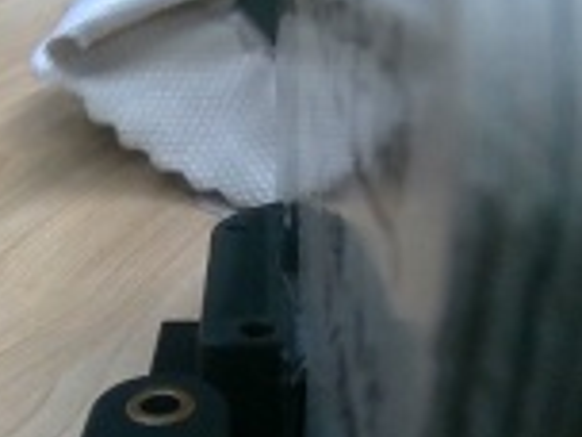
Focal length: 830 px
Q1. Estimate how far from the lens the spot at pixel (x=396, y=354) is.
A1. Approximately 4.7 cm

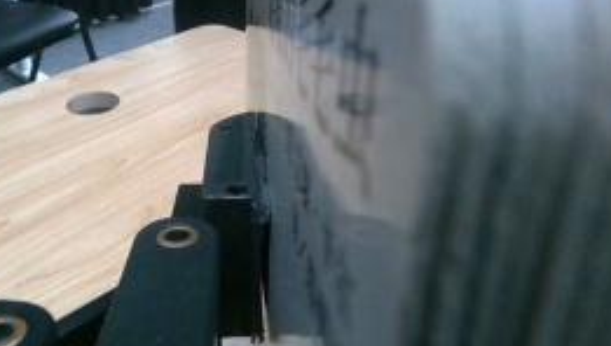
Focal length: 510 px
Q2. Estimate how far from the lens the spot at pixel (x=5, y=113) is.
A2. Approximately 43.0 cm

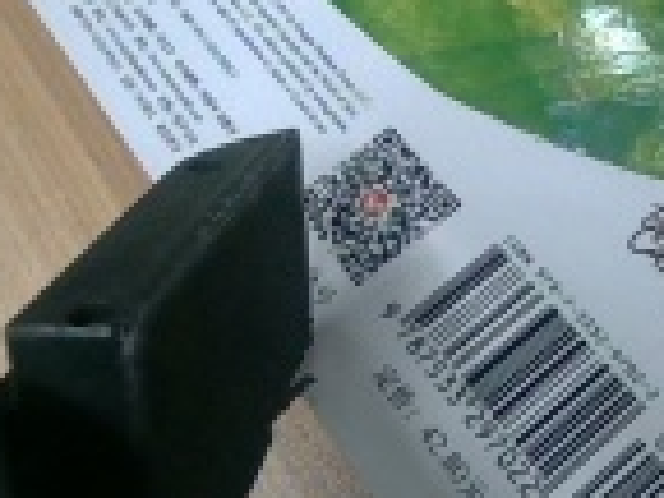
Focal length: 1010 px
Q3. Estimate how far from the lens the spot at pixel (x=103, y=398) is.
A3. Approximately 6.8 cm

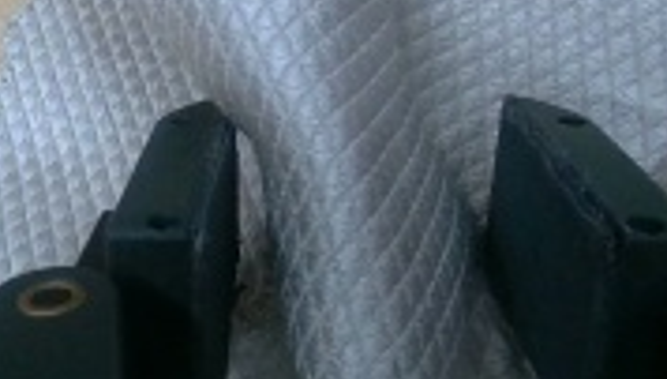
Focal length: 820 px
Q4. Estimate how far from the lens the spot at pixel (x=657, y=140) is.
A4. Approximately 9.7 cm

